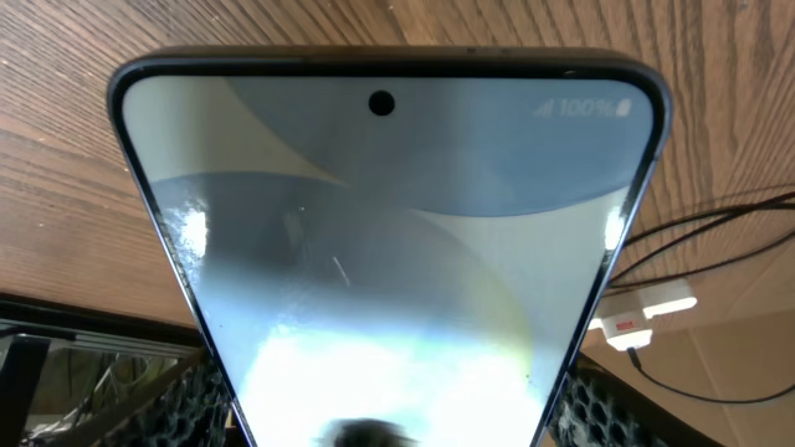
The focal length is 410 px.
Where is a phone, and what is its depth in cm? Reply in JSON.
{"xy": [393, 188], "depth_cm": 6.0}
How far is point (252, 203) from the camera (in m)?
0.063
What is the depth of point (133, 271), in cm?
29.3
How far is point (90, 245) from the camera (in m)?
0.254
